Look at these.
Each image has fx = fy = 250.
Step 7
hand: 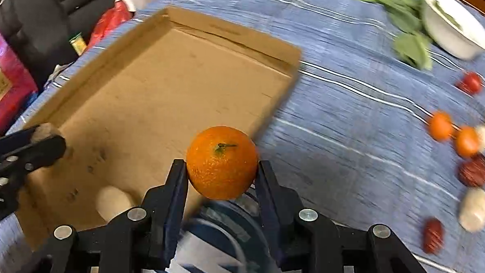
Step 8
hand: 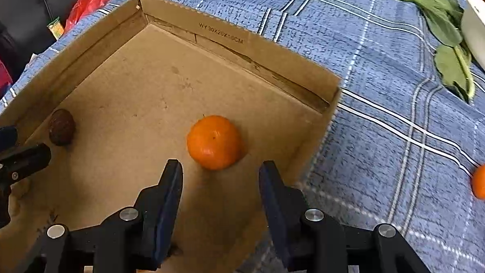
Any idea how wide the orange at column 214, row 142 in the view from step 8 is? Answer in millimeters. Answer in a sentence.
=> It measures about 33 millimeters.
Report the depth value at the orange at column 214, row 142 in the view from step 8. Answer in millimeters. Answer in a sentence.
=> The camera is 143 millimeters from the orange at column 214, row 142 in the view from step 8.
